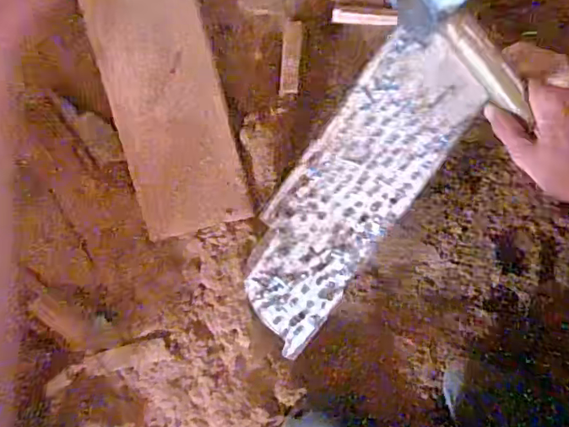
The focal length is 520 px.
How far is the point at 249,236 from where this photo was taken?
53.7cm

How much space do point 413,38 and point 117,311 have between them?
0.44 metres

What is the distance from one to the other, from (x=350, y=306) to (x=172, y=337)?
206mm

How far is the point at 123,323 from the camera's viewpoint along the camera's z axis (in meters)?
0.61

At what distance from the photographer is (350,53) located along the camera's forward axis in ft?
1.81

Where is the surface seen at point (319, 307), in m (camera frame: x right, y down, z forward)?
(0.035, 0.094, 0.517)

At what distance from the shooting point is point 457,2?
410 mm

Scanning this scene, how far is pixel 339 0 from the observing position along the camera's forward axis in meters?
0.54

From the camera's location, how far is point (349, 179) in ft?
1.64

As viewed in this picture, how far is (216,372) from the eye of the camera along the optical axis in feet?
1.87

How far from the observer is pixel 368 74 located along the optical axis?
1.622 ft

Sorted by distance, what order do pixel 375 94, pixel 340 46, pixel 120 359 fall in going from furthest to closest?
pixel 120 359, pixel 340 46, pixel 375 94

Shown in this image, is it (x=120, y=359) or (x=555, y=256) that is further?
(x=120, y=359)

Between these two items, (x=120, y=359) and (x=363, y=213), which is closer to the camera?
(x=363, y=213)

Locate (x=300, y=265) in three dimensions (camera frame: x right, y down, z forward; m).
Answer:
(0.017, 0.052, 0.513)

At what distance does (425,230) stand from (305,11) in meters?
0.27

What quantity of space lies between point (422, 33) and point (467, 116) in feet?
0.29

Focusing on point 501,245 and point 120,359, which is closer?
point 501,245

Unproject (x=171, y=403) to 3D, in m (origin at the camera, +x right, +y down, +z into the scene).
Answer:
(-0.132, 0.223, 0.611)

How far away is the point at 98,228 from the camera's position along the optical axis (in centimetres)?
58.1

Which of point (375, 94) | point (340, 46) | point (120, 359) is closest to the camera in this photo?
point (375, 94)

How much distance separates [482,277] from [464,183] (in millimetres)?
105

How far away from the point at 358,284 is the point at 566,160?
25.8cm
